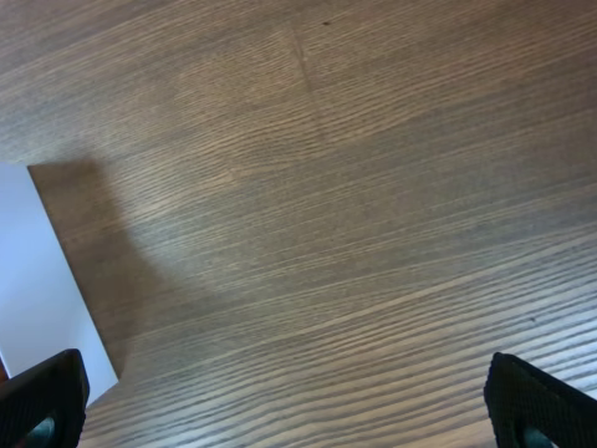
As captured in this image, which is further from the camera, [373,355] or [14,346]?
[373,355]

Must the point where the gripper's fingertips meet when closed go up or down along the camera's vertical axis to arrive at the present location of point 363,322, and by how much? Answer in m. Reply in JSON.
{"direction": "down", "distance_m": 0.039}

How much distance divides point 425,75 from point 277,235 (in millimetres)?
159

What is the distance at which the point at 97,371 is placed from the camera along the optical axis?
301 millimetres

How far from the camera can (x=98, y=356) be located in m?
0.31

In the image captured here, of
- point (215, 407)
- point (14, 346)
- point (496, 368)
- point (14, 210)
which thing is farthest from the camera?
point (215, 407)

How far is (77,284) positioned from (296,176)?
0.20m

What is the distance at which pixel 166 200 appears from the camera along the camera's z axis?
31.0cm

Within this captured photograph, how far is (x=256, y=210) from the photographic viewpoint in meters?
0.30

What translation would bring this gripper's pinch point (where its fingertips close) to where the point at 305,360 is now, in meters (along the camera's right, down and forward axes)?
(0.007, 0.069, 0.212)

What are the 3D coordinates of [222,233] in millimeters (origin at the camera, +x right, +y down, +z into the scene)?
(-59, 7, 308)

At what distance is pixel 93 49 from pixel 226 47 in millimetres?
107

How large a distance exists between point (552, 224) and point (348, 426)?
21.0 cm

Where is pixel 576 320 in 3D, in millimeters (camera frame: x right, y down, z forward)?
(199, 69, 291)

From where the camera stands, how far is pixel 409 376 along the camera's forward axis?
301 mm

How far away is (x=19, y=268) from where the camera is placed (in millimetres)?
264

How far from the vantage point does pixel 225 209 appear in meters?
0.31

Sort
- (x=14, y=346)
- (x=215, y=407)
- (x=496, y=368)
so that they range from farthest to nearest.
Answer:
(x=215, y=407) → (x=14, y=346) → (x=496, y=368)

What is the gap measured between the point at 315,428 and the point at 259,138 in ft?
0.74

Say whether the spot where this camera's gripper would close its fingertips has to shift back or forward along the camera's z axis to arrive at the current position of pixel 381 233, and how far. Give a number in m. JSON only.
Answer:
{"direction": "forward", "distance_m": 0.204}

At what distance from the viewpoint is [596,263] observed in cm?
28.9

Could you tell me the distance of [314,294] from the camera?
0.30 meters

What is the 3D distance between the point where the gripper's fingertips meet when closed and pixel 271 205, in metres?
0.22

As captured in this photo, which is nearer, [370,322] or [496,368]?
[496,368]

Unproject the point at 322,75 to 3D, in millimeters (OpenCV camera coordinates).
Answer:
(18, -110, 298)

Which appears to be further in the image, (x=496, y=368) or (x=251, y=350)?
(x=251, y=350)

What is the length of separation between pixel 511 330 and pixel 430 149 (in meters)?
0.14
